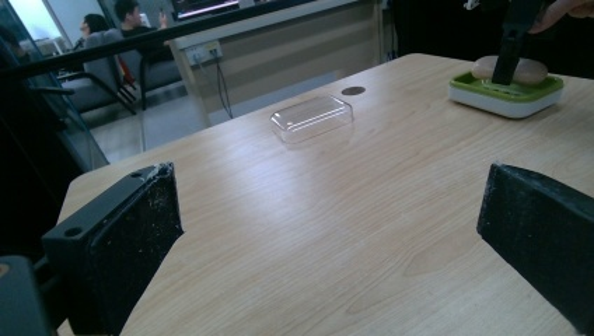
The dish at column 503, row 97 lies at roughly 0.42 m from the camera.
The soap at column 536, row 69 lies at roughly 0.41 m from the camera.
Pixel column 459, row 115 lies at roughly 0.47 m from the camera.
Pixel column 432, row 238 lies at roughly 0.29 m from the camera.
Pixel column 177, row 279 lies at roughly 0.32 m from the camera.
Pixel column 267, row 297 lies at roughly 0.28 m from the camera.
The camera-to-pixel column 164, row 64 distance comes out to 2.69 m.
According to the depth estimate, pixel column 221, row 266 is 0.32 m from the camera.
